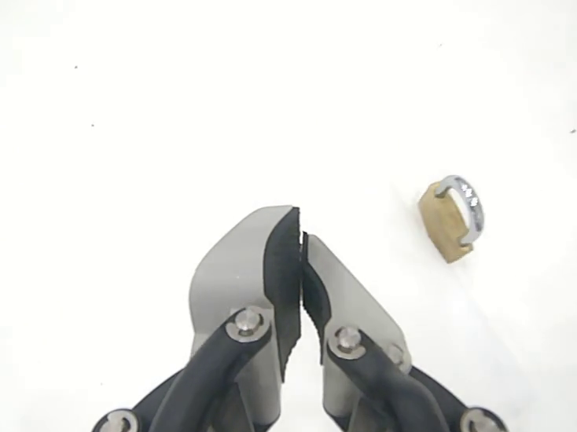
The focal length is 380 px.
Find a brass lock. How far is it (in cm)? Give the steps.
Position in the image: (445, 227)
Edges: (436, 182), (471, 251)
Span in pixels = √((471 − 436)² + (251 − 182)²) = 77 px
Physical span ≈ 4.3 cm
Distance from the camera = focal length × physical span / span in pixels = 380 × 4.3 / 77 = 21.2 cm
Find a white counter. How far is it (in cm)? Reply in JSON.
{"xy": [231, 19], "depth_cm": 29.2}
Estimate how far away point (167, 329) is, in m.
0.23
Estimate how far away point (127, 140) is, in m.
0.27
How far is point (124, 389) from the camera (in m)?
0.23
